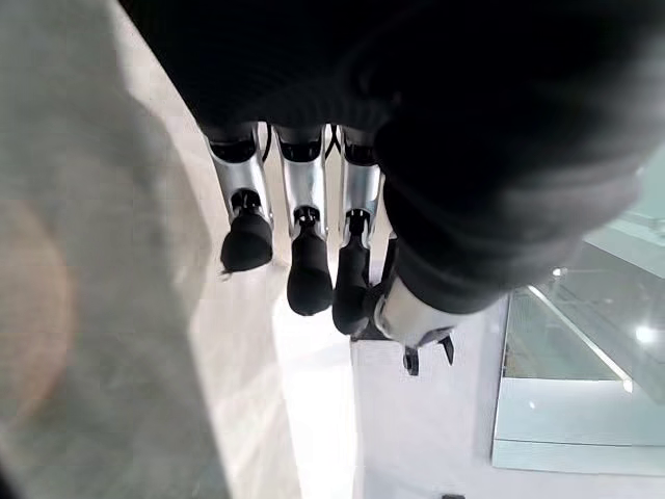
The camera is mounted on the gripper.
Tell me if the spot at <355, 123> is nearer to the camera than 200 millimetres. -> Yes
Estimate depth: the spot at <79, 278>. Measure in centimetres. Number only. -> 12.7
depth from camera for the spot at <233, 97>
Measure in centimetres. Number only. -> 6.9
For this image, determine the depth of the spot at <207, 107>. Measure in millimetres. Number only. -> 75
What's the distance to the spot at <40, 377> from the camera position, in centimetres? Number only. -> 11.3
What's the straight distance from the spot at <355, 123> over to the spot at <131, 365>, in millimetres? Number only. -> 144
